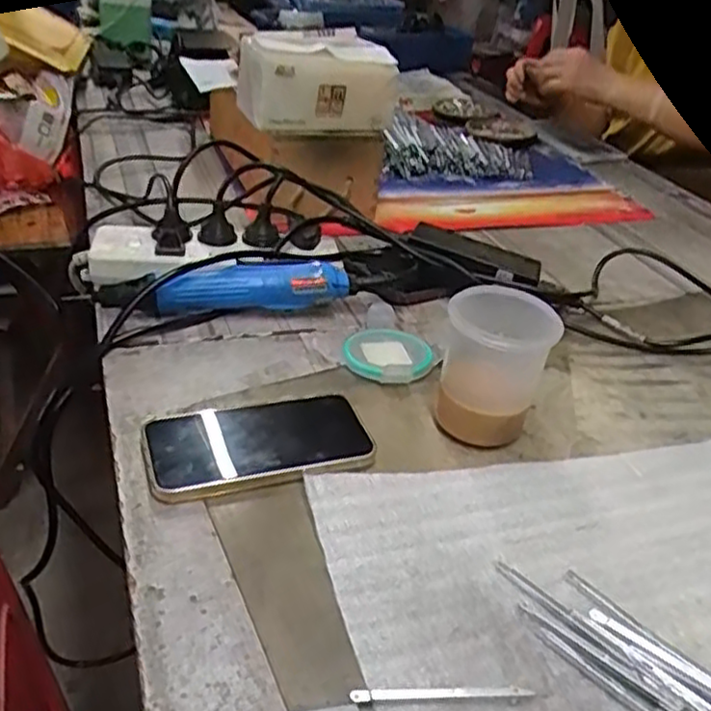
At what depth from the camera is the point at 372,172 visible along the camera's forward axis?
0.752 meters

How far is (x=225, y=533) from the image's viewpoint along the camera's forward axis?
42.2cm

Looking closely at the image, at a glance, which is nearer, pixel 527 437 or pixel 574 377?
pixel 527 437

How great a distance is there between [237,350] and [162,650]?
0.265 metres

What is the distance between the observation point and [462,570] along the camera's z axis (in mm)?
414

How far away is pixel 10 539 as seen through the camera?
1.198 metres

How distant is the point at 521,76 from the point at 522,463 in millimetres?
839

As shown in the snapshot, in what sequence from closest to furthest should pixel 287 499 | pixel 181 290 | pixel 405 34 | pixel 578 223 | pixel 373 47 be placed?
1. pixel 287 499
2. pixel 181 290
3. pixel 373 47
4. pixel 578 223
5. pixel 405 34

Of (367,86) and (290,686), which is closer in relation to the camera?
(290,686)

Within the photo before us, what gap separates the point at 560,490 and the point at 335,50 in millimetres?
462

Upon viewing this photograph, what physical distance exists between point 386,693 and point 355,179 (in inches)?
20.96

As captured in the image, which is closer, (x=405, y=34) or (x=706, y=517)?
(x=706, y=517)

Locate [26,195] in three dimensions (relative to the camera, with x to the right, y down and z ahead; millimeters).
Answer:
(-419, -204, 913)

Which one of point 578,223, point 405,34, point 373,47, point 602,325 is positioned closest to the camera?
point 602,325

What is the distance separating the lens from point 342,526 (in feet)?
1.400

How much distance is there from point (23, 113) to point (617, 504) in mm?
748

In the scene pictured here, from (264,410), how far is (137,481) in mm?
99

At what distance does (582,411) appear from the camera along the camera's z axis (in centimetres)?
54.9

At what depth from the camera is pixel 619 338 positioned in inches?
24.99

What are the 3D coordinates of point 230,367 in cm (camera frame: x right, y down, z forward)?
(-9.6, 0.9, 55.2)

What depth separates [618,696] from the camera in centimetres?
35.9

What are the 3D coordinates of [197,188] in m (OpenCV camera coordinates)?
(-0.171, -0.181, 0.774)

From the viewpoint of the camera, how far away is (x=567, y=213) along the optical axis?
2.871ft
